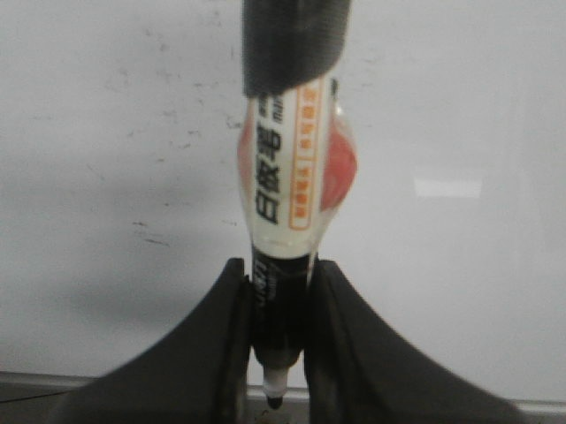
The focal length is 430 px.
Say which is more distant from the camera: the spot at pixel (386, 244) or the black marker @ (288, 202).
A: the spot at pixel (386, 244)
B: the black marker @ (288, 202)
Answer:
A
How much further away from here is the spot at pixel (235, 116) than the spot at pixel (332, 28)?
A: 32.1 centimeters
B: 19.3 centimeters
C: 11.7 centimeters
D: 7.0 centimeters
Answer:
C
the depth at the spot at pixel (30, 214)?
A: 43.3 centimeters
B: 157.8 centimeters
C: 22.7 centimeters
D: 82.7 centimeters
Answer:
C
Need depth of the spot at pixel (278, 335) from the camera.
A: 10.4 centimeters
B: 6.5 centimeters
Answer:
A
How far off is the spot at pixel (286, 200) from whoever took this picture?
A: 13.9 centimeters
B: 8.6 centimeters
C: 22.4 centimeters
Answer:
B
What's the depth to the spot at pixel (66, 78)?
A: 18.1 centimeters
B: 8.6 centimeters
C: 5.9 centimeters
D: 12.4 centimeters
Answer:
A
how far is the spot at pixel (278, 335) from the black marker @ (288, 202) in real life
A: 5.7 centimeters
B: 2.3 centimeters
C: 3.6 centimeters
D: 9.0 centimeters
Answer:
C
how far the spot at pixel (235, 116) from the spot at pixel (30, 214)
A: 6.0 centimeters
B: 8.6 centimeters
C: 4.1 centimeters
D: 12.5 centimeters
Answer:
D
